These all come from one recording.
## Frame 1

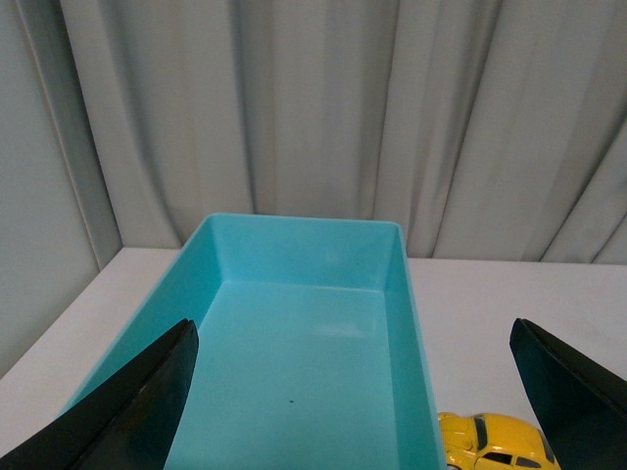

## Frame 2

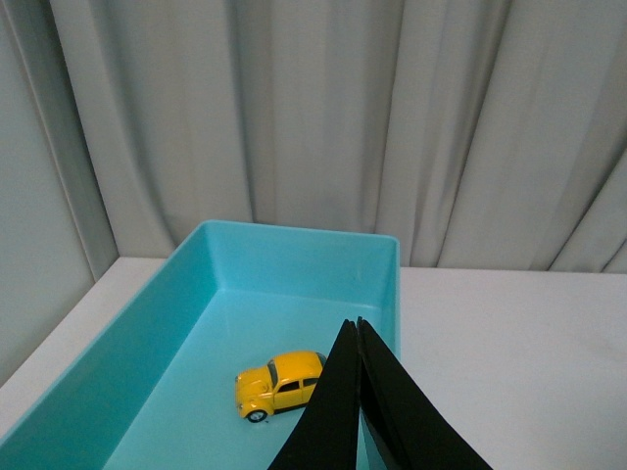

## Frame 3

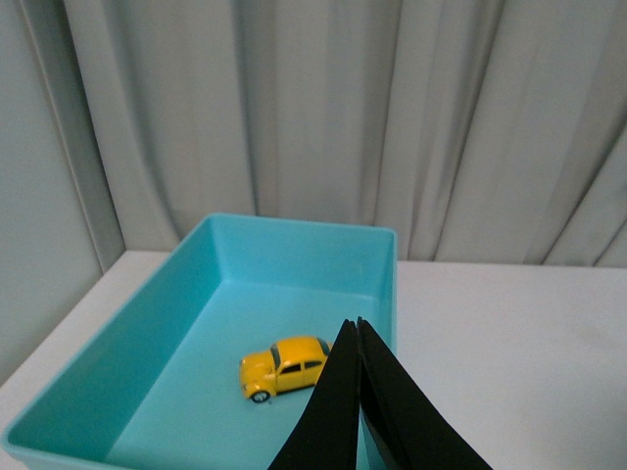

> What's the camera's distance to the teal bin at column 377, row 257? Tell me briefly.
489 mm from the camera.
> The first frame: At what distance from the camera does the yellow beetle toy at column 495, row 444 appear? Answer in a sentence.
The camera is 297 mm from the yellow beetle toy at column 495, row 444.
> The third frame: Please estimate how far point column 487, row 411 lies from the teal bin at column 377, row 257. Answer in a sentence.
The distance is about 204 mm.
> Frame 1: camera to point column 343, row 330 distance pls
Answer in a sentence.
That's 454 mm.
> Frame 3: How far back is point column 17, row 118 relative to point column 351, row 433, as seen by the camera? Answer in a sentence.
The gap is 332 mm.
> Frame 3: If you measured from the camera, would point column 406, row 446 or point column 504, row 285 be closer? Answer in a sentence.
Point column 406, row 446 is closest.
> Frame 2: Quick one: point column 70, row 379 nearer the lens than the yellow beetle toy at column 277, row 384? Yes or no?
yes
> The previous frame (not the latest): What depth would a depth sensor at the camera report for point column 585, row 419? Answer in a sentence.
That's 370 mm.
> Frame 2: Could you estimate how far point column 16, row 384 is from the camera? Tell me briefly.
Approximately 395 mm.
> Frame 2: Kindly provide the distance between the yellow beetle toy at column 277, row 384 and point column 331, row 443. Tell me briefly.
~296 mm
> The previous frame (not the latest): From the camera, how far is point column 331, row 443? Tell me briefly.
Around 61 mm.
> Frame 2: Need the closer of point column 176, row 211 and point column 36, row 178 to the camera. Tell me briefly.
Going with point column 36, row 178.
